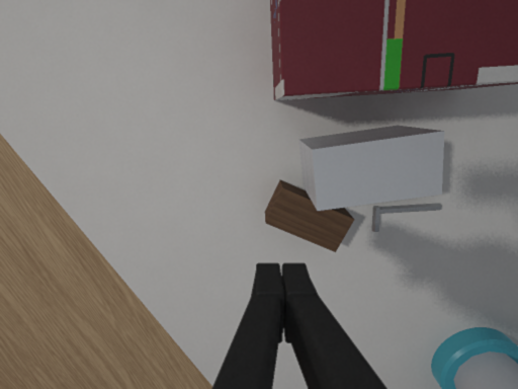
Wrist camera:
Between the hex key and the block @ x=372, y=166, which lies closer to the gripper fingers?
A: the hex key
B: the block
B
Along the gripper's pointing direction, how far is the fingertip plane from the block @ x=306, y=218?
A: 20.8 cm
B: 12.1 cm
B
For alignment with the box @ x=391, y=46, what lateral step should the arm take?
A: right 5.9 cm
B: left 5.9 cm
A
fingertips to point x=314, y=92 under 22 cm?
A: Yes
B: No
A
